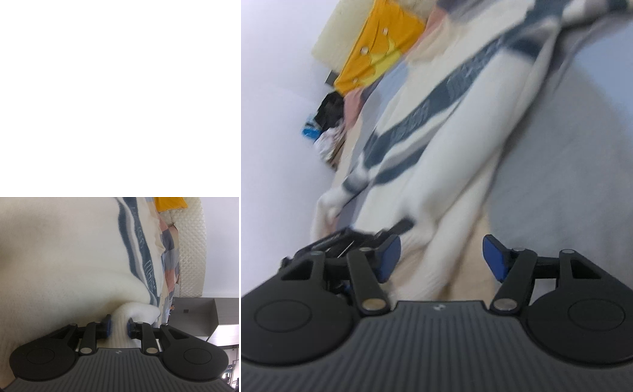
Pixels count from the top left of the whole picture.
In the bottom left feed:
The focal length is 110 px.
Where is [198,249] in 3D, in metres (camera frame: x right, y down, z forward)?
(0.866, -0.452, 0.939)

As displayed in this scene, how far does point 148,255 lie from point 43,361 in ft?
1.299

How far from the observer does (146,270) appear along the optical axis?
0.370 metres

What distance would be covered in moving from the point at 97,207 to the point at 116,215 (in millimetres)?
56

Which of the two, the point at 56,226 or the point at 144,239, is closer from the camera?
the point at 56,226

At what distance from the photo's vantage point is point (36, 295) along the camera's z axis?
0.244ft

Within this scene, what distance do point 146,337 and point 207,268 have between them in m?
1.494

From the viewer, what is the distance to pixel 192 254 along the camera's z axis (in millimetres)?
999

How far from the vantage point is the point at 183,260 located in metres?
1.084

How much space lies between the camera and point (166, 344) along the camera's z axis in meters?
0.072

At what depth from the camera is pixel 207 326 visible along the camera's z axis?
4.279 feet

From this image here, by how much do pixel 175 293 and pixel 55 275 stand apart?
5.159 ft

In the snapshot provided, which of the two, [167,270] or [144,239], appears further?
[167,270]

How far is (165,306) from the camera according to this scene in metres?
0.955

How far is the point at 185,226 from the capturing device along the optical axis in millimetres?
839

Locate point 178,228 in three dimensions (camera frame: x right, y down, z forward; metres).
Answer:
(0.586, -0.617, 0.879)

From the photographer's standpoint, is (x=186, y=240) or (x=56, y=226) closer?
(x=56, y=226)

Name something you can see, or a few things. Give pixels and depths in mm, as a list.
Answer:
- large cream knit sweater (67, 257): 102 mm
- grey cabinet (194, 315): 1544 mm
- cream quilted headboard (193, 246): 944 mm
